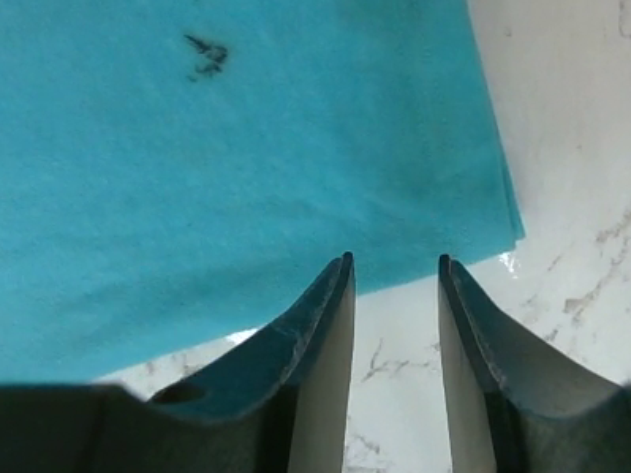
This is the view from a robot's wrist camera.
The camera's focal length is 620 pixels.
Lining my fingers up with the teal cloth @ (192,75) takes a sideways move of 5.2 cm left.
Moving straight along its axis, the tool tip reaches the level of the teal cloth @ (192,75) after 4.6 cm.
